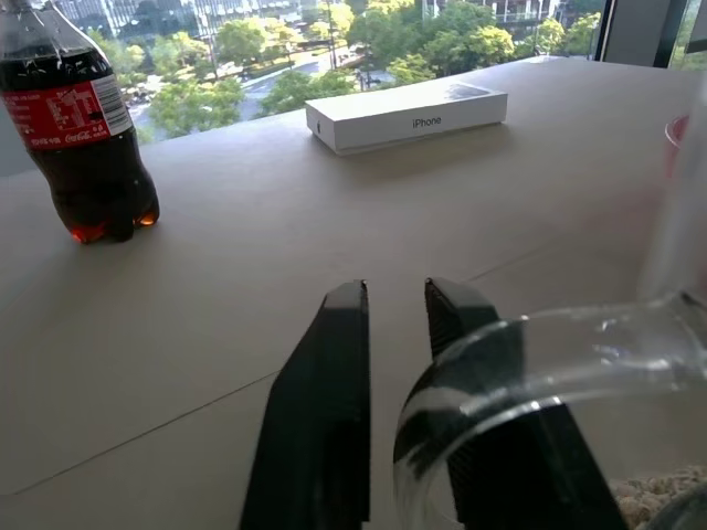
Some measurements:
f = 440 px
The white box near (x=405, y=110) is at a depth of 15.5 inches.
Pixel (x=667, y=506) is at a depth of 4.7 inches.
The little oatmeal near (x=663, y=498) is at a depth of 4.8 inches.
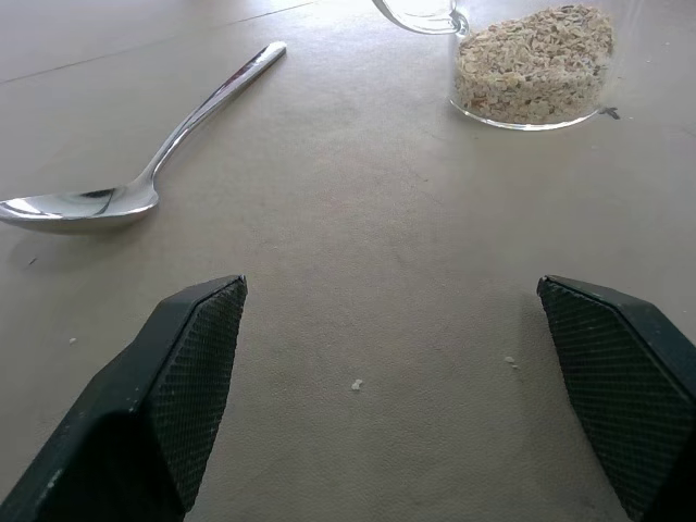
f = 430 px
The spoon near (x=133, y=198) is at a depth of 5.5 inches.
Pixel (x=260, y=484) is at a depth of 3.4 inches.
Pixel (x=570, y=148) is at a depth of 5.9 inches.
